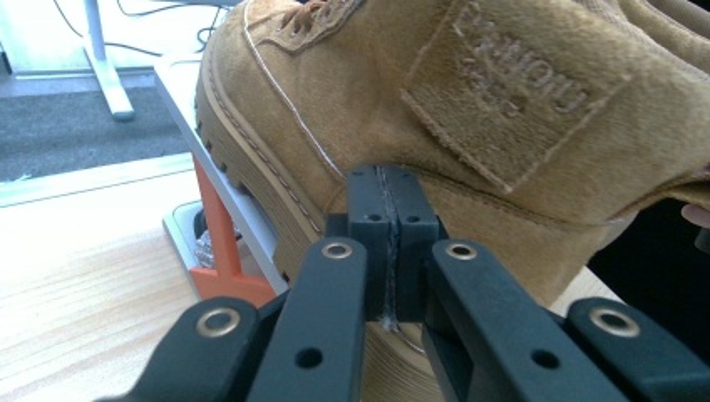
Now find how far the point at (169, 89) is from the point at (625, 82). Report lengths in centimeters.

24.4 centimetres

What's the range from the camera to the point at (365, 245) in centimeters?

8.7 centimetres

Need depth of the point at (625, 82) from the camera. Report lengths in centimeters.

9.4 centimetres

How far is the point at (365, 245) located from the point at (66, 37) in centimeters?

191.9 centimetres

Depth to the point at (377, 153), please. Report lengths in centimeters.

12.8 centimetres

